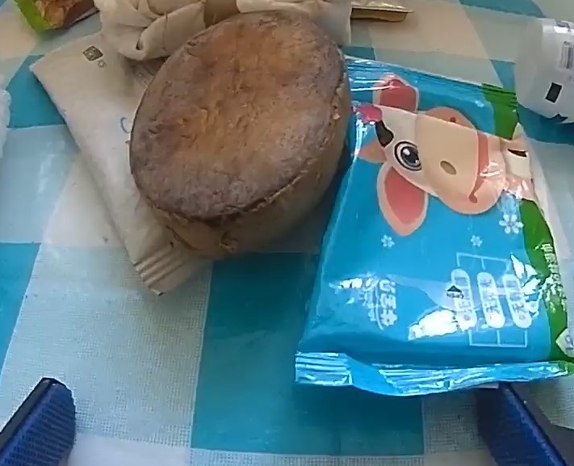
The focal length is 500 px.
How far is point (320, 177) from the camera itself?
11.7 centimetres

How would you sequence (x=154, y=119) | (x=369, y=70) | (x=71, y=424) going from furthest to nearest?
1. (x=369, y=70)
2. (x=154, y=119)
3. (x=71, y=424)

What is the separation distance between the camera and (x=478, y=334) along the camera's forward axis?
0.11 metres

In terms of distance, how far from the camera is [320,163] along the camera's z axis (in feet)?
0.38

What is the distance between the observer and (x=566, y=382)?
4.53 inches

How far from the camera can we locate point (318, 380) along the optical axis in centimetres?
10.7

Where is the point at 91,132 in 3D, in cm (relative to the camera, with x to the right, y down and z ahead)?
(-6.4, -3.3, 15.2)

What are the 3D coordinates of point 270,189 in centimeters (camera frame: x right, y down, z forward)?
(-0.4, -1.0, 10.8)

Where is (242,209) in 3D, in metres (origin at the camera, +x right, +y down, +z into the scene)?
(-0.010, -0.005, 0.106)

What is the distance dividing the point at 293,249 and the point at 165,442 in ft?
0.21

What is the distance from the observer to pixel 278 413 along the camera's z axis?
0.11 meters

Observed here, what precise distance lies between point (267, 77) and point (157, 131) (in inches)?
1.31

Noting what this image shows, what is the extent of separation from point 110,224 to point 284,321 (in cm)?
6.3

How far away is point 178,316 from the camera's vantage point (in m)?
0.13

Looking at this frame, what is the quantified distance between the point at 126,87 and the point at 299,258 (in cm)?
9.1

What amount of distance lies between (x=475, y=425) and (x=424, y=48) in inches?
6.56

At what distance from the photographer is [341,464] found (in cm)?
10.5

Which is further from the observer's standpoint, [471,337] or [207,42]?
[207,42]

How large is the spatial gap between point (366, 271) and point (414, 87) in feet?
0.23

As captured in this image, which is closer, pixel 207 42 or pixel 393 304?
pixel 393 304

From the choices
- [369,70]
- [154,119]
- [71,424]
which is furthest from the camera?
[369,70]

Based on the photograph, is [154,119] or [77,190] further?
[77,190]

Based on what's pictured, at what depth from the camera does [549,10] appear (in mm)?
249
